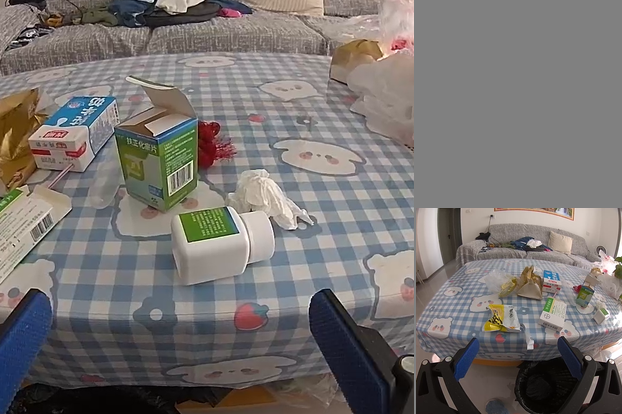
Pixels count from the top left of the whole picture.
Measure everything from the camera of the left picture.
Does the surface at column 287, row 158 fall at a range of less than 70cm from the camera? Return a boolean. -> true
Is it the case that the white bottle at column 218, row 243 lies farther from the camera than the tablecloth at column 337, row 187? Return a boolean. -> false
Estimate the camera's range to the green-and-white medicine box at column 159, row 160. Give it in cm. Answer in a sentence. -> The green-and-white medicine box at column 159, row 160 has a depth from the camera of 25.7cm.
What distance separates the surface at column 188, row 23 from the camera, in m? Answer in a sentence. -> From the viewpoint of this photo, the surface at column 188, row 23 is 1.130m away.
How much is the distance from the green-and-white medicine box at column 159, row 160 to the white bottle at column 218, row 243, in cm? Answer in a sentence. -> The segment joining the green-and-white medicine box at column 159, row 160 and the white bottle at column 218, row 243 has a length of 8.5cm.
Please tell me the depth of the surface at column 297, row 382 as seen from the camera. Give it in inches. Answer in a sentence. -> From the lens, the surface at column 297, row 382 is about 15.6in away.
